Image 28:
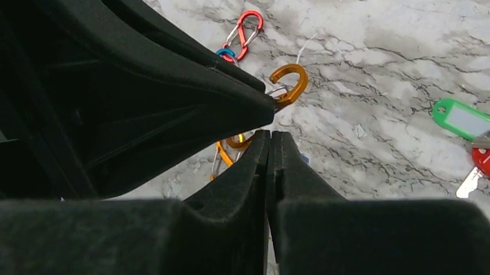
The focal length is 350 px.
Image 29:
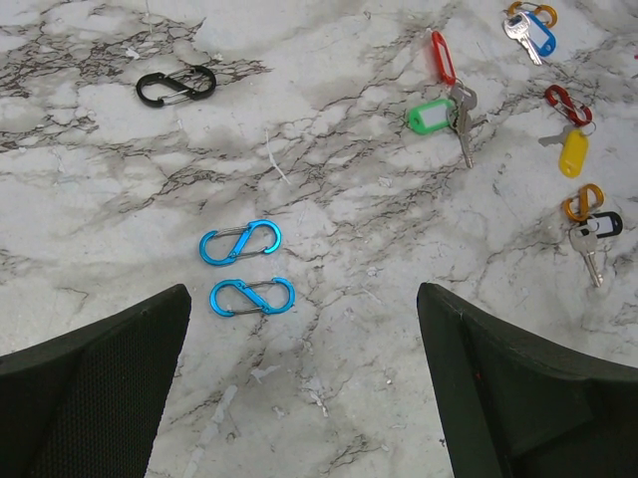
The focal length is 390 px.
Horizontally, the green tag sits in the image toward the right.
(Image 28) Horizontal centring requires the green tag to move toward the left.
